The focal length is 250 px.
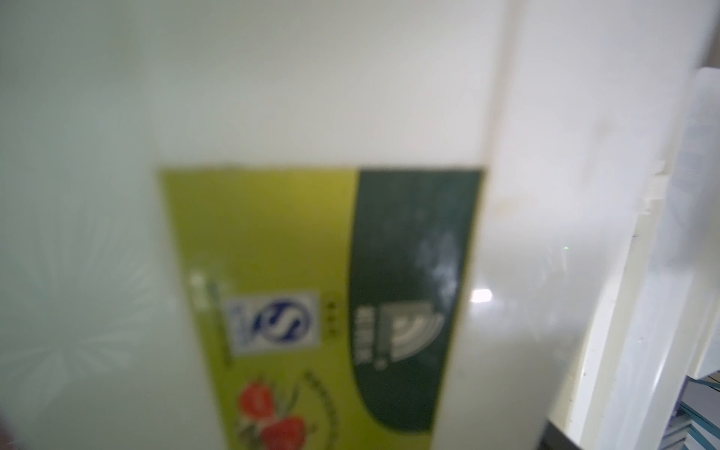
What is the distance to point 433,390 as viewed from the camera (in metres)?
0.063

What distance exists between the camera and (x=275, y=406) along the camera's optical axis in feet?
0.187

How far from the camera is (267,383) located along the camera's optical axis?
0.055 meters

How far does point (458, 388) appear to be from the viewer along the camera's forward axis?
63mm

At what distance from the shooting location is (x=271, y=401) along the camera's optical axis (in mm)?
56

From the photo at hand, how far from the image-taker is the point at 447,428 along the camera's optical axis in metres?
0.066

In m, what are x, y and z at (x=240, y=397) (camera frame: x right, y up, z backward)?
(-0.026, -0.036, -0.055)

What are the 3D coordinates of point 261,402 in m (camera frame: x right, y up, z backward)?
(-0.022, -0.037, -0.056)

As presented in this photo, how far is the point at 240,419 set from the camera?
0.057 meters

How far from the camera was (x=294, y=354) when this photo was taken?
0.055 metres

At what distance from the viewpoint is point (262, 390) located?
5.6 cm
